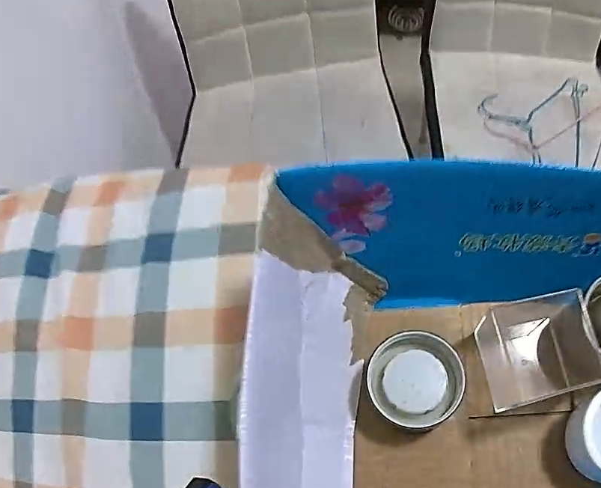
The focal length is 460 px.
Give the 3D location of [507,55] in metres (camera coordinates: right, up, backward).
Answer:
(0.441, 0.460, -0.922)

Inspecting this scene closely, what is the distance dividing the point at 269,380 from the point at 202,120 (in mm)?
847

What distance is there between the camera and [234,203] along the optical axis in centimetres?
40.9

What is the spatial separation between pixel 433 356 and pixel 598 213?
151 mm

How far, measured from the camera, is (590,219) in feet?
0.865

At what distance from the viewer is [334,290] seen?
0.313 m

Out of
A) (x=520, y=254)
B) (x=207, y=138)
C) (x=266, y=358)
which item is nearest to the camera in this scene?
(x=266, y=358)

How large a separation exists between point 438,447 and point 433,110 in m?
0.727

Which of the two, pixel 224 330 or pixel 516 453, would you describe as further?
pixel 224 330

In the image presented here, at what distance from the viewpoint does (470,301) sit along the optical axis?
1.086 feet

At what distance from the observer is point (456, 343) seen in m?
0.315

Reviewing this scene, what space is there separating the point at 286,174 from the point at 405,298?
0.137 metres

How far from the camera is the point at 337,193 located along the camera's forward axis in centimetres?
27.8

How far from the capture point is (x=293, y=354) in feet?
0.900

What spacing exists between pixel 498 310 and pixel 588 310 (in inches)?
2.85

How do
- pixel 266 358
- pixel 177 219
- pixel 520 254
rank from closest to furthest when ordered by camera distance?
pixel 266 358
pixel 520 254
pixel 177 219

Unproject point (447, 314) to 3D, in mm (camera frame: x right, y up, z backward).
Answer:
(110, -52, -327)

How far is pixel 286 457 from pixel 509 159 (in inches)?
28.19

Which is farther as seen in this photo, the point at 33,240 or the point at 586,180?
the point at 33,240

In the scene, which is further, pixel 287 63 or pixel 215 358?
pixel 287 63

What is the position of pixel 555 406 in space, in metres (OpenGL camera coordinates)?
(0.184, -0.115, -0.278)

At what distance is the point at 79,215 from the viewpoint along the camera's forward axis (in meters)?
0.442

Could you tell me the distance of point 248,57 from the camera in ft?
3.216
